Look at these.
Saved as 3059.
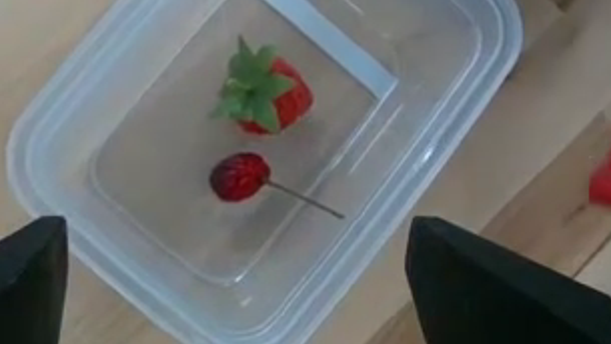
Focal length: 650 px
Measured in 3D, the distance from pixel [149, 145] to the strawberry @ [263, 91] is 5.6 centimeters.
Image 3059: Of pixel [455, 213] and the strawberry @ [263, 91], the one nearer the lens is the strawberry @ [263, 91].
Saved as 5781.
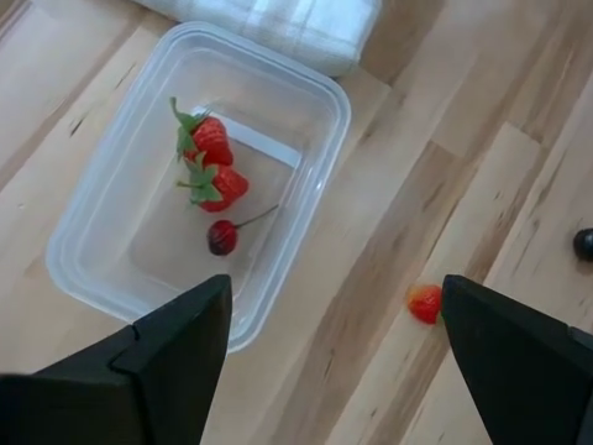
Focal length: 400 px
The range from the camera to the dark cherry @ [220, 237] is 26.3 centimeters.
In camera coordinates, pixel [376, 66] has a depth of 30.6 centimeters.
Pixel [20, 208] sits 26.5 centimeters from the camera.
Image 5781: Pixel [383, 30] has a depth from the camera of 31.2 centimeters.
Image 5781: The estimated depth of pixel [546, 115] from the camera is 31.4 centimeters.
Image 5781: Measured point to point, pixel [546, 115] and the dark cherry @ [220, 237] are 27.3 centimeters apart.
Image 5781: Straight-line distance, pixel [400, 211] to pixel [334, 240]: 5.4 centimeters.
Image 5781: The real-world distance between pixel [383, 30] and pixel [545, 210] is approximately 18.8 centimeters.
